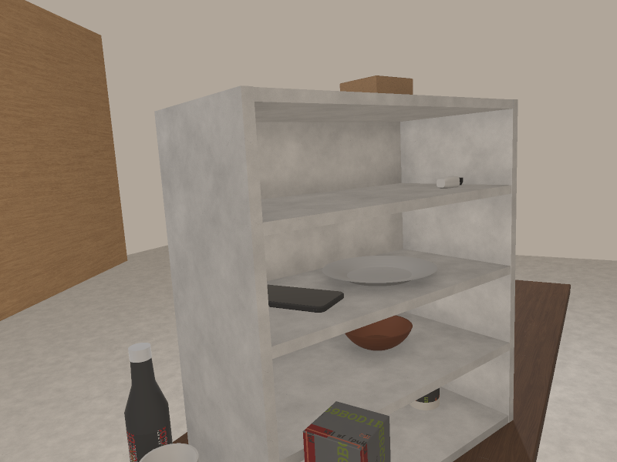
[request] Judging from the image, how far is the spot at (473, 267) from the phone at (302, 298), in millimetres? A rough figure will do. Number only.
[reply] 321
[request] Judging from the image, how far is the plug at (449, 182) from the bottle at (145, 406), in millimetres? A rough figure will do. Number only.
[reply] 563
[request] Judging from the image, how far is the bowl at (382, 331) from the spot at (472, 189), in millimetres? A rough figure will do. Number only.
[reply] 309
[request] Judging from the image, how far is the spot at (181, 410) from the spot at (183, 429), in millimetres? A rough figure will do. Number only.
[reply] 156
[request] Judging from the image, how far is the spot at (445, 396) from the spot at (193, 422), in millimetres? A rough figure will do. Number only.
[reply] 483
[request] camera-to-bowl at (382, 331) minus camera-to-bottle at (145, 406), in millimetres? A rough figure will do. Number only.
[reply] 215
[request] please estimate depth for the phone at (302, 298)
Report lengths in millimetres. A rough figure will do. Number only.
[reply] 647
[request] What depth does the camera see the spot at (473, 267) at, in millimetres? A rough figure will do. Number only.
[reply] 793
